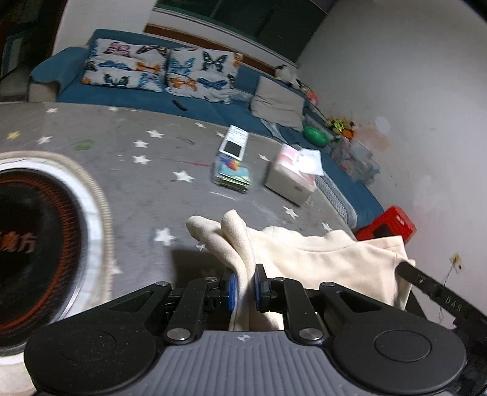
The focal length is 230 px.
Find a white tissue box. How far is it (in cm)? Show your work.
Position in the image: (285, 179)
Edges: (272, 163), (315, 189)
Size in the image = sqrt((315 - 272)^2 + (189 - 163)^2) = 50 px
True size ≈ 9.3 cm
Depth = focal length * true size / size in the image = 230 * 9.3 / 50 = 42.8 cm
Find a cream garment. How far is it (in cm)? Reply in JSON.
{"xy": [364, 267], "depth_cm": 20.6}
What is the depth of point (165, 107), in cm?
122.5
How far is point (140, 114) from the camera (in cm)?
40.3
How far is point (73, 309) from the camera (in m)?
0.139
